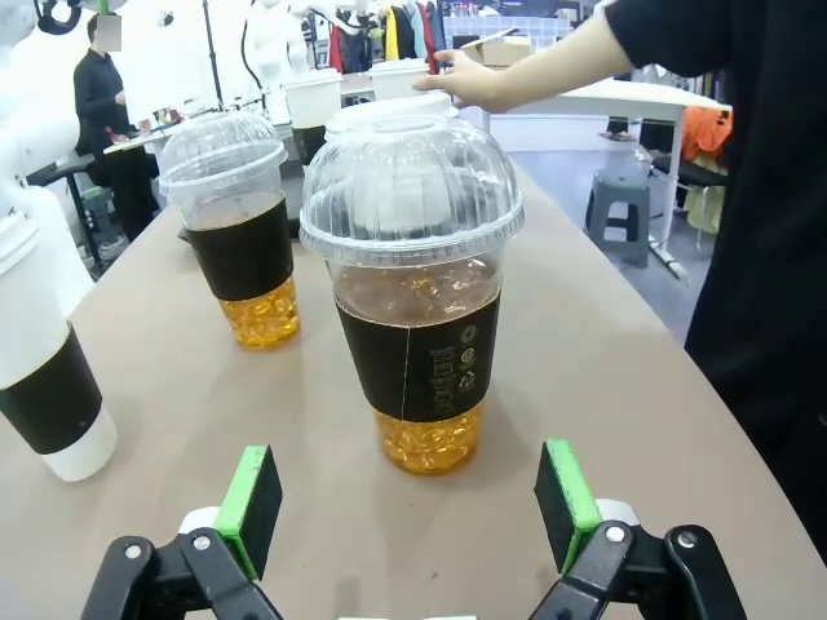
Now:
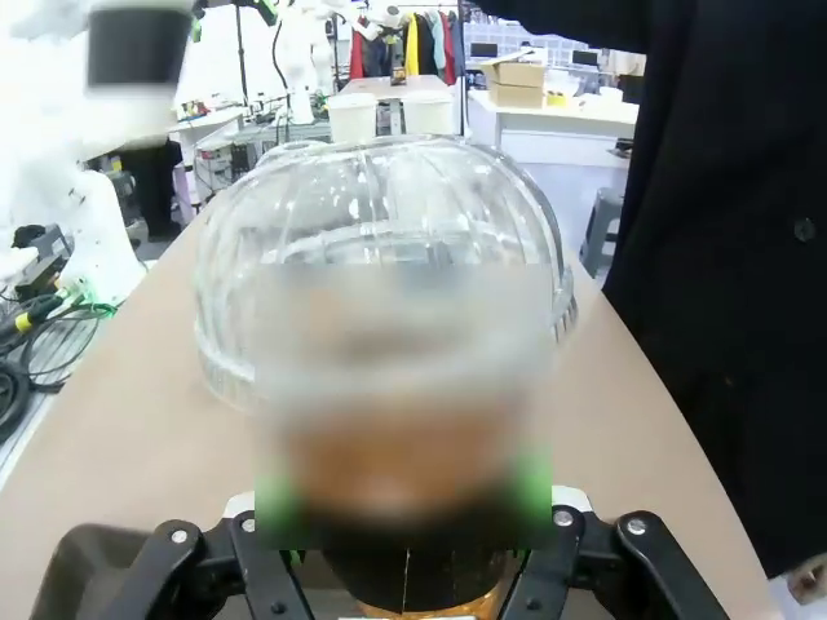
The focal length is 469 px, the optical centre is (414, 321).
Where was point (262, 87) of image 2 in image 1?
[238, 90]
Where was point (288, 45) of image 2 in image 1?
[260, 44]
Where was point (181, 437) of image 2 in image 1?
[89, 513]
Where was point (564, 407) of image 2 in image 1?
[602, 452]
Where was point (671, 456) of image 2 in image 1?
[751, 510]
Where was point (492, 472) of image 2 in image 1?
moved
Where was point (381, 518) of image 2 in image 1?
moved
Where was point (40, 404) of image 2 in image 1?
out of view
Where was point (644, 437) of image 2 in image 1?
[714, 486]
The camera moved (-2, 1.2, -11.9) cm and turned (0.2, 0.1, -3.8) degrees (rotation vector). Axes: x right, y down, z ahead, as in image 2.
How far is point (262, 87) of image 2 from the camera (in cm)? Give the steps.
In image 1: (238, 90)
Lens distortion: too large to triangulate
Depth by eye ≈ 237.3 cm
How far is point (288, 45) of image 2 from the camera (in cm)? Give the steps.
In image 1: (260, 44)
Lens distortion: too large to triangulate
Depth by eye ≈ 202.6 cm
